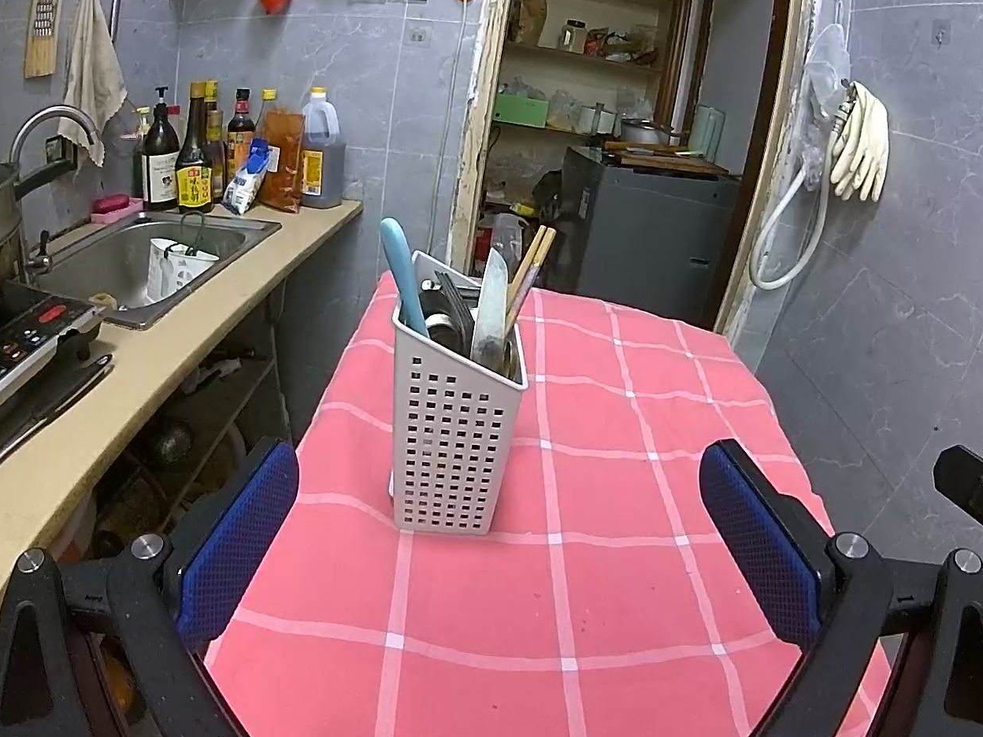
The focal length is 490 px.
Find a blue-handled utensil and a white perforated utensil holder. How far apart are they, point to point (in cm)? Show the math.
Blue-handled utensil: pixel (395, 245), depth ≈ 24.5 cm
White perforated utensil holder: pixel (457, 409), depth ≈ 26.9 cm
Gap across the image ≈ 9.4 cm
Depth gap = 26.9 − 24.5 = 2.4 cm
Total distance = √(gap across the image² + depth gap²) = √(9.4² + 2.4²) = 9.7 cm
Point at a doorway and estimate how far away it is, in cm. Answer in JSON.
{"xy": [649, 10], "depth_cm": 199.5}
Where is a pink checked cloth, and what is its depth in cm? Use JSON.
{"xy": [601, 639], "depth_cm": 25.0}
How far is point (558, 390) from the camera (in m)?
0.500
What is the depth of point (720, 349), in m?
0.653
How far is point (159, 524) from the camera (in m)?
0.569
